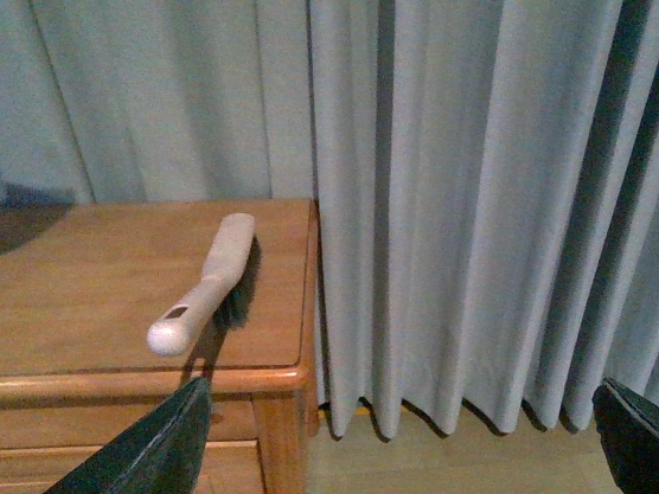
From the camera, how far is the brush?
about 0.383 metres

What's the left-right separation from the fingertips to the brush?
left: 0.121 metres

